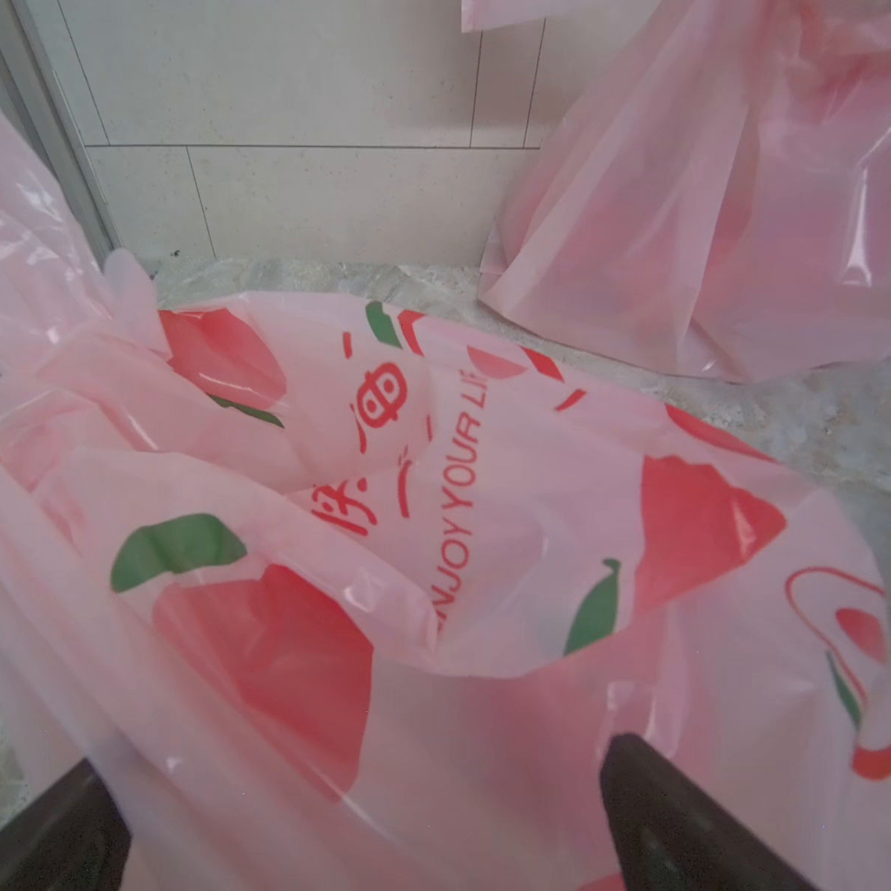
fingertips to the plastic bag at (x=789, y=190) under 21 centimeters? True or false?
false

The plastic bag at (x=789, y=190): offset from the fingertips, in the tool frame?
right by 17.5 centimeters, up by 9.0 centimeters and forward by 17.6 centimeters

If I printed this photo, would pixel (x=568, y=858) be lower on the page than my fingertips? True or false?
true

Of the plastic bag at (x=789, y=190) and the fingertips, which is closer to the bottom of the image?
the fingertips

